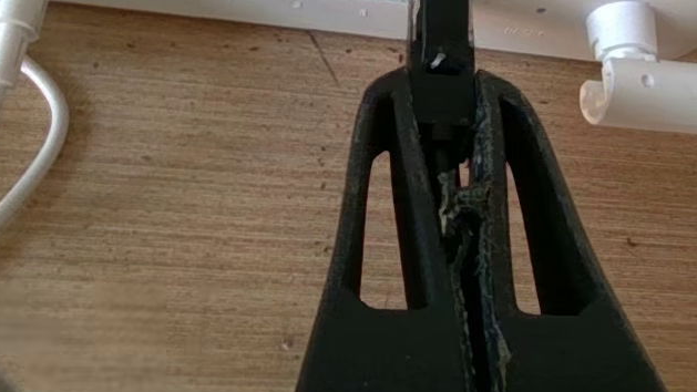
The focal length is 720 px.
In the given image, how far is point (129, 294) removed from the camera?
145 mm

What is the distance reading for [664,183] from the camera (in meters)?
0.169

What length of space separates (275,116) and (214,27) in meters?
0.027

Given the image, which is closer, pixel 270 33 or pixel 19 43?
pixel 19 43

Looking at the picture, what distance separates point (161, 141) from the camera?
0.154 m

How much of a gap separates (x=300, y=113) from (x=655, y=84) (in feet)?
0.249

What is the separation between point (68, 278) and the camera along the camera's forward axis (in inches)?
5.69

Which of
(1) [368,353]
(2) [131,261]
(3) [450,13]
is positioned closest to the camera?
(1) [368,353]

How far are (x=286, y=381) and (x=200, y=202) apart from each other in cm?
4.0

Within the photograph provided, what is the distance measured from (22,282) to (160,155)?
0.036m

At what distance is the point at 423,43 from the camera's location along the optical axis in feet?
0.382

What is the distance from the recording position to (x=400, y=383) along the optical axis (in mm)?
75

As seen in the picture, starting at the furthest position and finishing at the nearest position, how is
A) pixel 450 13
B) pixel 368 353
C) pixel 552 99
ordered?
pixel 552 99 > pixel 450 13 > pixel 368 353

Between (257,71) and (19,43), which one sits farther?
(257,71)

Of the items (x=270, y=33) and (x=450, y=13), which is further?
(x=270, y=33)

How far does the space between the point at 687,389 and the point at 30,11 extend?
152 millimetres

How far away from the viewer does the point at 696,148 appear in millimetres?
173

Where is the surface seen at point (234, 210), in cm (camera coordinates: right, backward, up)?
(-2.4, -15.2, -0.3)

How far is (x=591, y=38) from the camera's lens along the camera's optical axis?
0.511 ft

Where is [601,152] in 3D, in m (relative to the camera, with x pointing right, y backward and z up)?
(0.060, -0.169, 0.010)

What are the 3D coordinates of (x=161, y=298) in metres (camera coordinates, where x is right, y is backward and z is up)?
(-0.037, -0.145, -0.020)

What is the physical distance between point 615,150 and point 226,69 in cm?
9.3

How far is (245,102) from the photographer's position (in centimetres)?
16.0
